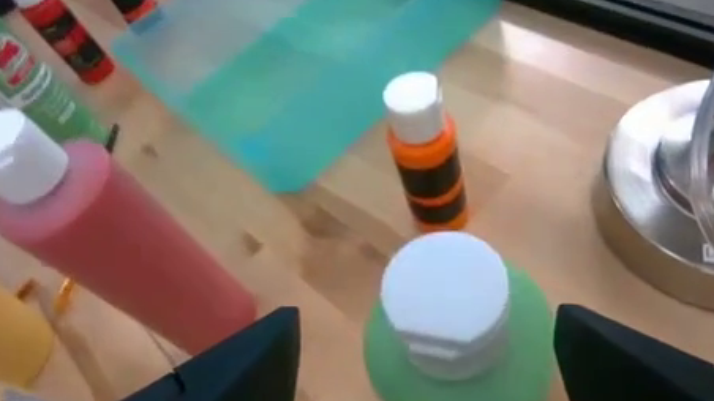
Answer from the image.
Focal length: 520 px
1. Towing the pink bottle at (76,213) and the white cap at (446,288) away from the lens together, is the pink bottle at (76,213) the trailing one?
no
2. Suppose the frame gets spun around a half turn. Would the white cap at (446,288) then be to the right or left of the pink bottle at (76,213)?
left
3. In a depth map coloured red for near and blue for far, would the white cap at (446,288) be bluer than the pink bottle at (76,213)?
no
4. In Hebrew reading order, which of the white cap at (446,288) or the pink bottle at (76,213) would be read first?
the white cap
